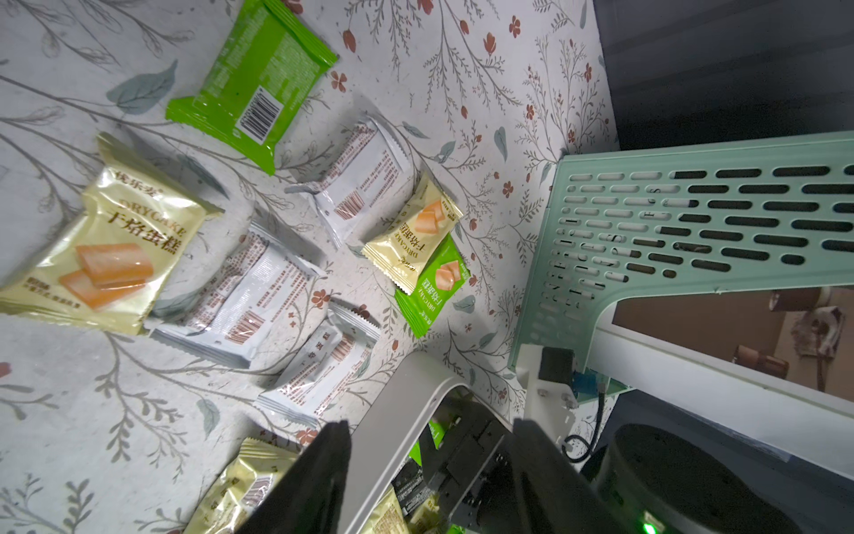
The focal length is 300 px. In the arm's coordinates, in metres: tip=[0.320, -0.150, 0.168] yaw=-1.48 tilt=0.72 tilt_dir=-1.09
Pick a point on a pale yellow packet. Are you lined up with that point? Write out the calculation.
Pale yellow packet: at (401, 251)
Going straight down, the gripper lands at: (290, 305)
Error right in the picture: about 0.080 m
Error up in the picture: about 0.030 m
Picture right, in the arm's axes = (cos(yaw), sin(yaw)) = (cos(-1.48), sin(-1.48)) = (0.091, -0.996)
Picture up, in the arm's axes = (-sin(yaw), cos(yaw)) = (0.996, 0.091)
Move = error right * picture right + error up * picture up = 0.080 * (0.091, -0.996) + 0.030 * (0.996, 0.091) = (0.037, -0.077) m
Target = tip + move = (0.320, -0.150) + (0.037, -0.077) = (0.357, -0.227) m
Length of the move = sqrt(0.037^2 + (-0.077)^2) = 0.085 m
Lined up (within 0.02 m)? 0.085 >= 0.02, so no
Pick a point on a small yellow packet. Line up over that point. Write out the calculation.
Small yellow packet: at (253, 473)
Going straight down, the gripper lands at: (290, 305)
Error right in the picture: about -0.037 m
Error up in the picture: about -0.095 m
Picture right, in the arm's axes = (cos(yaw), sin(yaw)) = (cos(-1.48), sin(-1.48)) = (0.091, -0.996)
Picture up, in the arm's axes = (-sin(yaw), cos(yaw)) = (0.996, 0.091)
Move = error right * picture right + error up * picture up = -0.037 * (0.091, -0.996) + (-0.095) * (0.996, 0.091) = (-0.098, 0.028) m
Target = tip + move = (0.320, -0.150) + (-0.098, 0.028) = (0.222, -0.122) m
Length of the move = sqrt((-0.098)^2 + 0.028^2) = 0.102 m
Lined up to begin with (within 0.02 m)? 0.102 >= 0.02, so no
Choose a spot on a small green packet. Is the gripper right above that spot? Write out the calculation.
Small green packet: at (443, 277)
Going straight down, the gripper lands at: (290, 305)
Error right in the picture: about 0.127 m
Error up in the picture: about 0.002 m
Picture right, in the arm's axes = (cos(yaw), sin(yaw)) = (cos(-1.48), sin(-1.48)) = (0.091, -0.996)
Picture up, in the arm's axes = (-sin(yaw), cos(yaw)) = (0.996, 0.091)
Move = error right * picture right + error up * picture up = 0.127 * (0.091, -0.996) + 0.002 * (0.996, 0.091) = (0.014, -0.126) m
Target = tip + move = (0.320, -0.150) + (0.014, -0.126) = (0.334, -0.276) m
Length of the move = sqrt(0.014^2 + (-0.126)^2) = 0.127 m
Lined up (within 0.02 m)? 0.127 >= 0.02, so no
